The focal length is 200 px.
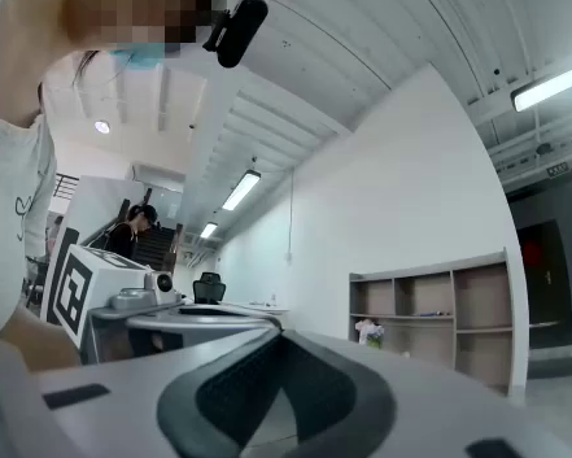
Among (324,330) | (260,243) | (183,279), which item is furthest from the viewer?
(183,279)

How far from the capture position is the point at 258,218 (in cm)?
317.5

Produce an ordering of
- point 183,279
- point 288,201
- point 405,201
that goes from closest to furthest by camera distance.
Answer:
point 405,201, point 288,201, point 183,279

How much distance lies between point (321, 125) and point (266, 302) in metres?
2.086

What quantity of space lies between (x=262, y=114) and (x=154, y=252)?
3.270 meters

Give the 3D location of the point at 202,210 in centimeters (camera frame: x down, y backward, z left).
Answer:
(-38.6, -394.4, 173.4)

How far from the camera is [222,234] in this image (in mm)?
4722

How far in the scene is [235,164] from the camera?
2.572 meters

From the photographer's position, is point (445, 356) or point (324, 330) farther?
point (324, 330)

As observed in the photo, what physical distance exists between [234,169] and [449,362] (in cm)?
292.6

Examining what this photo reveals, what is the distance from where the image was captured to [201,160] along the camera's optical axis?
2343mm

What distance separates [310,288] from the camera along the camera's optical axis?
1.670m

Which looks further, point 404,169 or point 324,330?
point 324,330

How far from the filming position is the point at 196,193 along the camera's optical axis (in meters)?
3.108

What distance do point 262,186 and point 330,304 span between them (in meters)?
2.132

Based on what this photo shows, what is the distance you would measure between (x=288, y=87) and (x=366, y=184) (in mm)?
1062

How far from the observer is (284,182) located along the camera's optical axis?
8.893 feet

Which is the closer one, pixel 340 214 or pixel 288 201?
pixel 340 214

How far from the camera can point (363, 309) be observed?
1.118 meters

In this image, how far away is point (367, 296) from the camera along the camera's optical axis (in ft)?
3.726

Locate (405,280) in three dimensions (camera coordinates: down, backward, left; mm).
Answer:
(288, -966, -667)

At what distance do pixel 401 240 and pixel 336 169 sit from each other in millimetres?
982

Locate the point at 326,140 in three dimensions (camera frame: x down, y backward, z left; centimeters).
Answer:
(-98.9, -206.5, -44.1)
